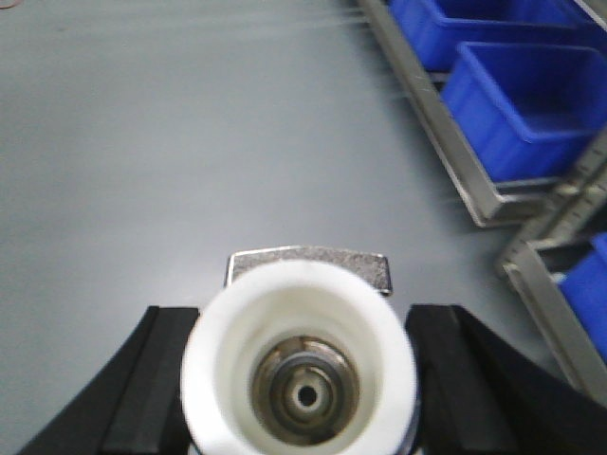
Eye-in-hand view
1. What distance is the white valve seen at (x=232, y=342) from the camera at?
0.11 metres
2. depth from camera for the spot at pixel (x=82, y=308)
1.27 metres
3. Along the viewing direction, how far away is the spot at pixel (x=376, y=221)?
1.44 metres
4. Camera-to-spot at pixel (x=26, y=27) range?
2.04 metres
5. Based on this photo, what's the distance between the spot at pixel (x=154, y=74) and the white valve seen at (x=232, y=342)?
1.92 metres
